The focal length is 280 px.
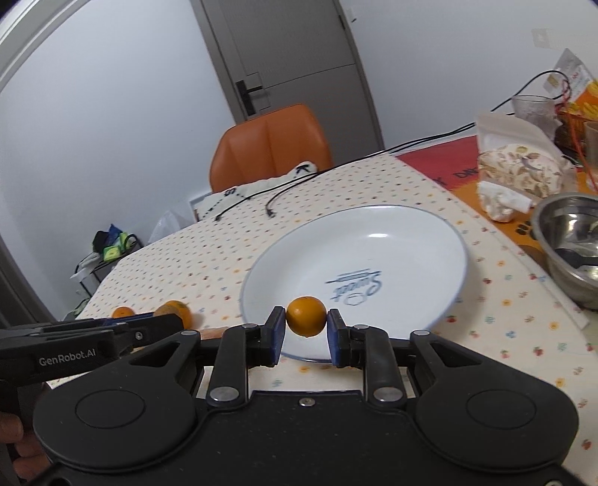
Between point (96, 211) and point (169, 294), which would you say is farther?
point (96, 211)

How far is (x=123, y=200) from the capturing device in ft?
5.447

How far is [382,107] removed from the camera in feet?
5.028

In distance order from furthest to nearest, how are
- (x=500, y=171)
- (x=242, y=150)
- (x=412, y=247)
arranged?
1. (x=242, y=150)
2. (x=500, y=171)
3. (x=412, y=247)

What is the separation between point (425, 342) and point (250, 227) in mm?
425

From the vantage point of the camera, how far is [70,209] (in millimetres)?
1578

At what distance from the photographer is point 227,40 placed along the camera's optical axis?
51.34 inches

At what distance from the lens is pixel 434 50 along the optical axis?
79.7 centimetres

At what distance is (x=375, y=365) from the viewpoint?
7.1 centimetres

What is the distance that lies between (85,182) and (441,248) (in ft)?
7.326

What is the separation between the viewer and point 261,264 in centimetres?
29.1

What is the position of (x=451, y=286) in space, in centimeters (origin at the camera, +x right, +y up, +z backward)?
(10.7, -2.9, -18.8)

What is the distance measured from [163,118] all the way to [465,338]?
1.890m

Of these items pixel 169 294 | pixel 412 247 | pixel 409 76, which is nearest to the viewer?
pixel 412 247

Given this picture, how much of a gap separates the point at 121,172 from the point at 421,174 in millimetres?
1910

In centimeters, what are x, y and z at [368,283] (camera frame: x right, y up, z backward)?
(5.7, -3.5, -26.0)

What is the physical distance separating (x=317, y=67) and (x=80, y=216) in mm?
2041

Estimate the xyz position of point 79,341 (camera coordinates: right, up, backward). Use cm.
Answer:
(-10.9, -4.5, -9.4)

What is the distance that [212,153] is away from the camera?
1.649 metres

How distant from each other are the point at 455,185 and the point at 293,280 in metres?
0.287

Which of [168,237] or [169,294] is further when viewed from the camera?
[168,237]

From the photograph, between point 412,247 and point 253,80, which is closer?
point 412,247

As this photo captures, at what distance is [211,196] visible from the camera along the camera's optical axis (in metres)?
0.964
